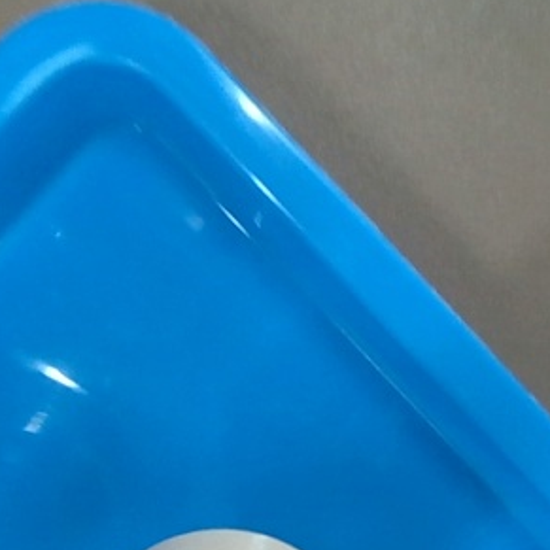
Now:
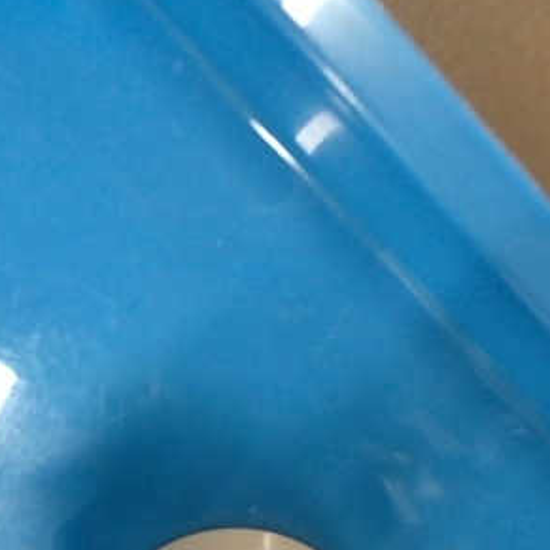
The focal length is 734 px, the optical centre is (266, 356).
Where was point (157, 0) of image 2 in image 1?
[223, 194]
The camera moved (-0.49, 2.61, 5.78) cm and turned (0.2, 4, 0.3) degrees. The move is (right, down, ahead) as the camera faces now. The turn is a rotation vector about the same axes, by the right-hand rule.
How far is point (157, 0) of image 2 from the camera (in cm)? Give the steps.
In image 1: (223, 194)
Lens distortion: small
With the camera's turn undone = (223, 194) rotated by (-0.2, -4, -0.3) degrees = (170, 196)
Disparity in y = 196 − 0 = 196 px
Pixels from centre = 196 − 356 = -160 px
Depth = (focal length × move down − pixels from centre × move ahead) ÷ disparity = (734 × 2.61 − (-160) × 5.78) ÷ 196 = (1915.74 − (-924.8)) ÷ 196 = 2840.54 ÷ 196 = 14.5 cm
